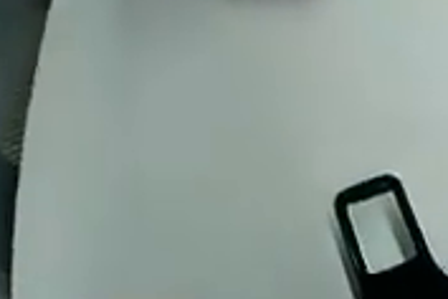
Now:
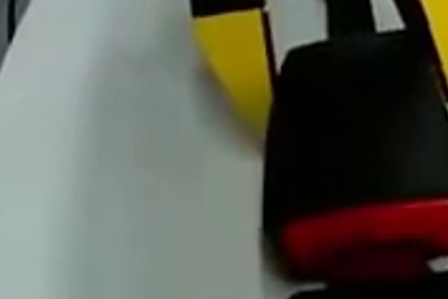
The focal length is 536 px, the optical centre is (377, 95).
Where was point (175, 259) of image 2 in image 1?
[209, 22]
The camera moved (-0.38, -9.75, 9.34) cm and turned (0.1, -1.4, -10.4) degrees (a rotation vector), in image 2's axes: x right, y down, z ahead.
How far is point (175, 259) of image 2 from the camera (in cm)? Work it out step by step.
In image 1: (209, 22)
Lens distortion: too large to triangulate
Depth ≈ 15.0 cm
